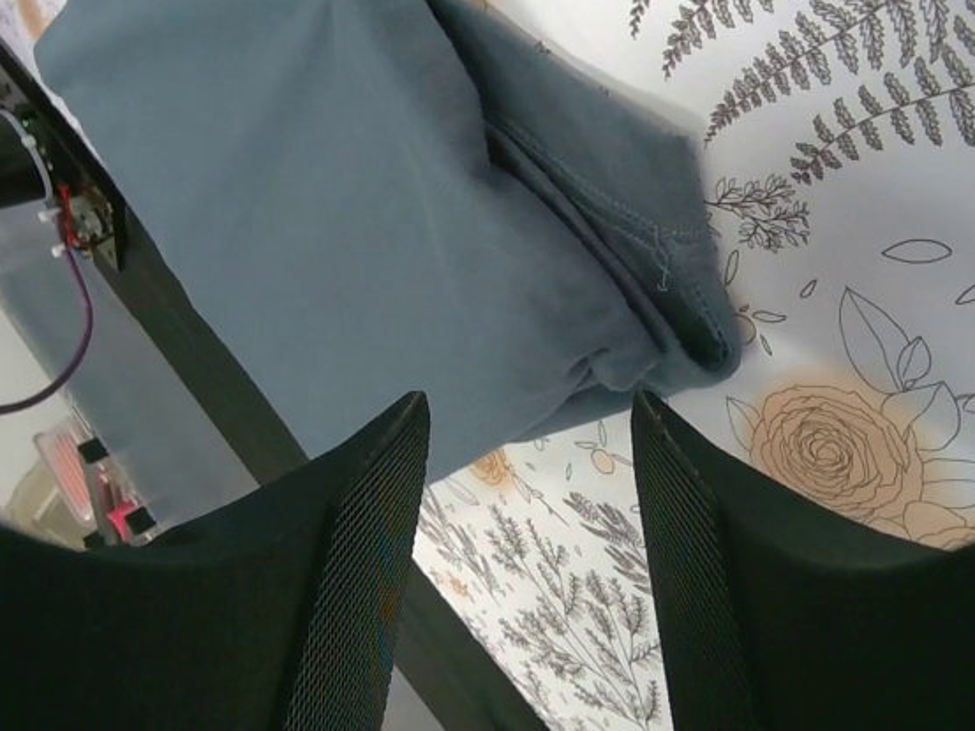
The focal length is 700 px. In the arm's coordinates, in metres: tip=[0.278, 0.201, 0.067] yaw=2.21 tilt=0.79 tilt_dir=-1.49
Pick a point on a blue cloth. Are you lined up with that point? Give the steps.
Blue cloth: at (395, 203)
Where the gripper would land if it went straight down: (611, 350)
Gap right in the image ~ -0.077 m
Gap up in the image ~ 0.021 m
Image right, in the arm's axes = (cos(yaw), sin(yaw)) = (cos(2.21), sin(2.21)) = (-0.597, 0.803)
Image up, in the arm's axes = (-sin(yaw), cos(yaw)) = (-0.803, -0.597)
Move = gap right * image right + gap up * image up = -0.077 * (-0.597, 0.803) + 0.021 * (-0.803, -0.597) = (0.029, -0.074) m
Target = tip + move = (0.278, 0.201) + (0.029, -0.074) = (0.307, 0.127) m
Length of the move = sqrt(0.029**2 + (-0.074)**2) = 0.079 m
Lined up (within 0.02 m)? 0.079 >= 0.02, so no
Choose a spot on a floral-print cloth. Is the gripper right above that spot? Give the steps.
Floral-print cloth: at (873, 51)
Where the gripper would land if it went straight down: (611, 350)
Gap right in the image ~ 0.040 m
Gap up in the image ~ 0.070 m
Image right, in the arm's axes = (cos(yaw), sin(yaw)) = (cos(2.21), sin(2.21)) = (-0.597, 0.803)
Image up, in the arm's axes = (-sin(yaw), cos(yaw)) = (-0.803, -0.597)
Move = gap right * image right + gap up * image up = 0.040 * (-0.597, 0.803) + 0.070 * (-0.803, -0.597) = (-0.080, -0.010) m
Target = tip + move = (0.278, 0.201) + (-0.080, -0.010) = (0.198, 0.191) m
Length of the move = sqrt((-0.080)**2 + (-0.010)**2) = 0.081 m
Lined up (within 0.02 m)? 0.081 >= 0.02, so no
